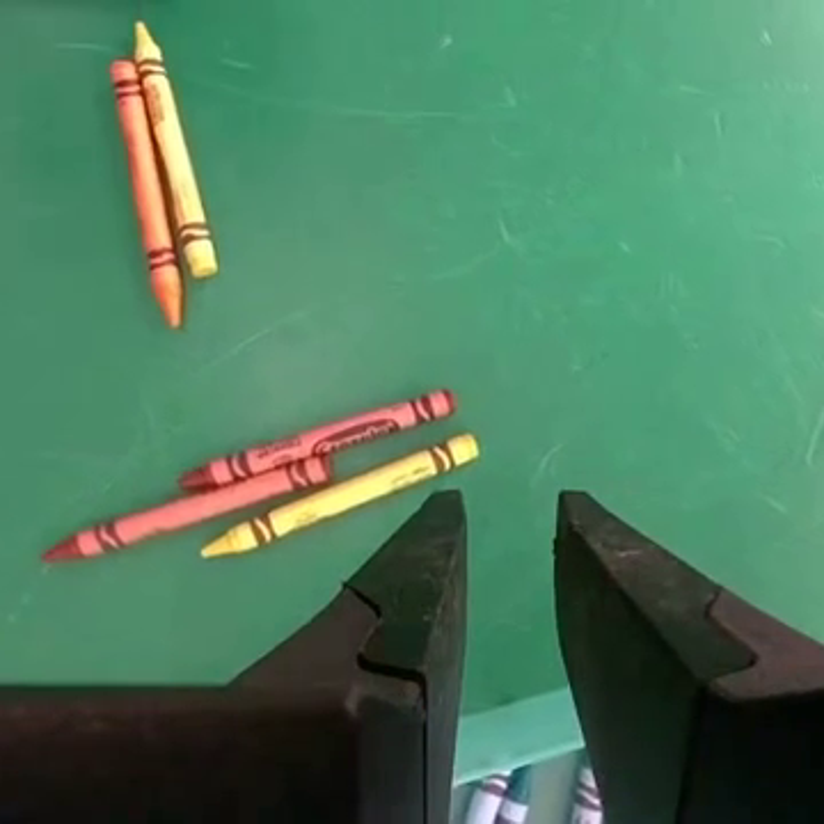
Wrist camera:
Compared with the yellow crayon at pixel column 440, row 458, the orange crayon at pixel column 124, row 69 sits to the left in the photo.
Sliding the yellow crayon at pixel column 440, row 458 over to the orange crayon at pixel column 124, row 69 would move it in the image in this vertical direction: up.
